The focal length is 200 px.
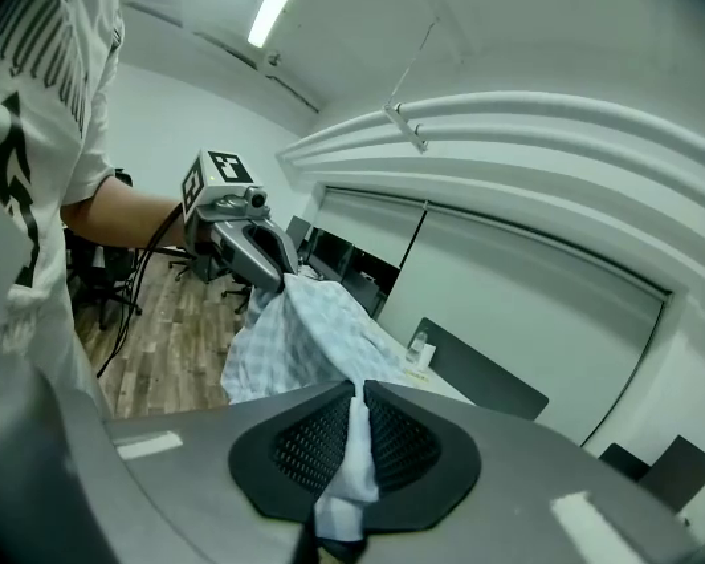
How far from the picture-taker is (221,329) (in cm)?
176.5

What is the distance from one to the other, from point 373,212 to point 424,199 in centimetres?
63.4

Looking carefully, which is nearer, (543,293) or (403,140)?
(543,293)

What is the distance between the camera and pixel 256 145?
275.9cm

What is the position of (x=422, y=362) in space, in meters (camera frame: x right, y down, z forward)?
(0.391, 0.459, 1.041)

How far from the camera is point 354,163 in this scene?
6.533 ft

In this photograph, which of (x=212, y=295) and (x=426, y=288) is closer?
(x=426, y=288)

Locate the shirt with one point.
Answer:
(296, 336)

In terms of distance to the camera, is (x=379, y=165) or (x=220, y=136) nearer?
(x=379, y=165)

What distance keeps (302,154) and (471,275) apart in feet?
8.27

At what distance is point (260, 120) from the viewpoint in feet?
8.60

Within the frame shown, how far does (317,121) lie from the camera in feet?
9.99

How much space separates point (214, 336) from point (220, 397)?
70.1cm

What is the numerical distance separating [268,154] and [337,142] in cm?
188.0

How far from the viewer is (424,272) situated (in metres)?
1.50

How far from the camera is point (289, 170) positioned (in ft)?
10.67

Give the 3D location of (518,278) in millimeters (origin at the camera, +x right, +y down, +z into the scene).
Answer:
(1011, -29, 994)

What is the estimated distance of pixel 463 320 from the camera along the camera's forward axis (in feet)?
4.01
